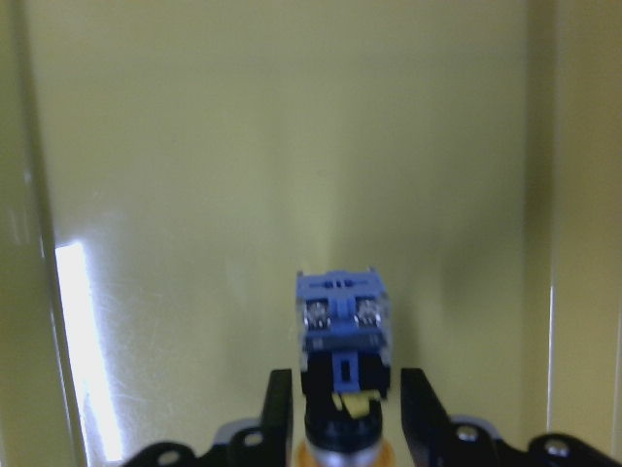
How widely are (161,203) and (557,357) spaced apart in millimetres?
186

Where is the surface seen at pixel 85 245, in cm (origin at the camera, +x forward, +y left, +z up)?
(19.0, 9.6, -0.4)

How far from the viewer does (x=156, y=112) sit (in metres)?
0.184

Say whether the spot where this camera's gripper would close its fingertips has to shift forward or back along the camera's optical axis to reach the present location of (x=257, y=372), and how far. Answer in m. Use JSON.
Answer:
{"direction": "forward", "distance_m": 0.040}

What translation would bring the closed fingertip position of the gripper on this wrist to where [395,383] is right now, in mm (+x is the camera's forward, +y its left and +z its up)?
(45, -25, -10)

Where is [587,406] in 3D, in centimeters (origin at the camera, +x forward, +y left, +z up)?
(19.1, -11.7, -7.3)

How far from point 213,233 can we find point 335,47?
0.302 ft

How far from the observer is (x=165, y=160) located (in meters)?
0.187

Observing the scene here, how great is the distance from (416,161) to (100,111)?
13.2 centimetres

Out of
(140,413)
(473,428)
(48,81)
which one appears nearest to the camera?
(473,428)

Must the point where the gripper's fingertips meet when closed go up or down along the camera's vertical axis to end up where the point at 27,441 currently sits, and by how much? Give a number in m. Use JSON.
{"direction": "down", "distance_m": 0.025}

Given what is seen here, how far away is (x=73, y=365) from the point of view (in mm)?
197

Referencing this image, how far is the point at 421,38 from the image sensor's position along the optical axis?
0.605 ft

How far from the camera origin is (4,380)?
171mm

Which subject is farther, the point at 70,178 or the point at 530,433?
the point at 530,433

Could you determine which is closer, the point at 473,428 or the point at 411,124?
the point at 473,428

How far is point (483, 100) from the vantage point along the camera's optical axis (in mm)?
189

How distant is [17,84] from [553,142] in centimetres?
22.2

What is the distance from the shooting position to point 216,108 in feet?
0.607

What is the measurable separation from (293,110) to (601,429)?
183 mm

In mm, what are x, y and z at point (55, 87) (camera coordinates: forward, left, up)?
(181, 103, 60)

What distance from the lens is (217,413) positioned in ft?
0.666

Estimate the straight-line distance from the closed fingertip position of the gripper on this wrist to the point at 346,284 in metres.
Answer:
0.040

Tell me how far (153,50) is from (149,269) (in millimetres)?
90

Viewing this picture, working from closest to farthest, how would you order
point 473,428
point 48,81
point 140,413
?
point 473,428, point 48,81, point 140,413

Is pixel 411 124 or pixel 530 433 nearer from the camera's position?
pixel 411 124

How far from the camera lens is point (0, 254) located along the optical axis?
171 millimetres
